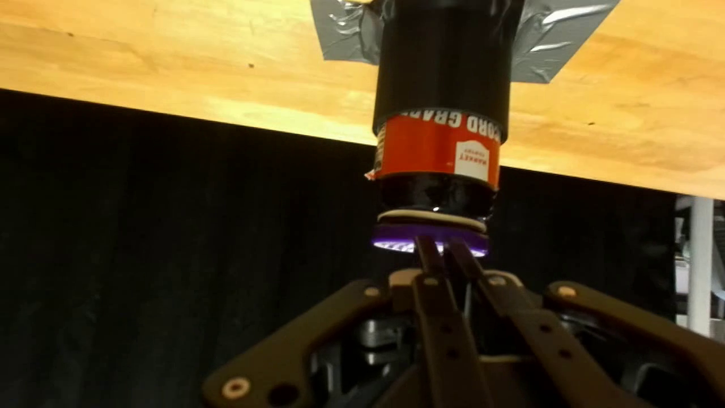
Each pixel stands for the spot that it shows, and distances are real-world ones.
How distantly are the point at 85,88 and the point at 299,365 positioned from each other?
474 millimetres

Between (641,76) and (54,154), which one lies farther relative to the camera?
(54,154)

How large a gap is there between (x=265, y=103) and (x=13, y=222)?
448mm

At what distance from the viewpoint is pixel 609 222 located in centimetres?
75.3

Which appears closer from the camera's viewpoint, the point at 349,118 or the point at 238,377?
the point at 238,377

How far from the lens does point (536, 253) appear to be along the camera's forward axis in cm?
71.6

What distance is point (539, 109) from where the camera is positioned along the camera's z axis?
0.37m

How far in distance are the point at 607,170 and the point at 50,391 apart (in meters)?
0.80

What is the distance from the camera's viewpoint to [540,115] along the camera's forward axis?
1.247ft

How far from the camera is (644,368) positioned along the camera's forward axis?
0.329ft

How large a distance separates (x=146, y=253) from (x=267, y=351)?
605mm

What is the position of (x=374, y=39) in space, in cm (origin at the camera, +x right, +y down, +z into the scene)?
(0.7, -11.3, 28.4)

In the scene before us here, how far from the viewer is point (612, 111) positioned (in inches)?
13.97

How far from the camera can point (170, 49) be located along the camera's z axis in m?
0.33

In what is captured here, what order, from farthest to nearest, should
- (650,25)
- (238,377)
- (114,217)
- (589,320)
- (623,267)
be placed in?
(623,267)
(114,217)
(650,25)
(589,320)
(238,377)

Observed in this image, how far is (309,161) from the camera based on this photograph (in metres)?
0.68

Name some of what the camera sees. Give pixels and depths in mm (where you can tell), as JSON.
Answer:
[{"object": "bottle", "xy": [431, 149], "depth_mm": 198}, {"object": "tan ring", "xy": [433, 217]}]

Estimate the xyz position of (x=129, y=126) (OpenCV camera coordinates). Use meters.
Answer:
(-0.359, -0.121, 0.636)
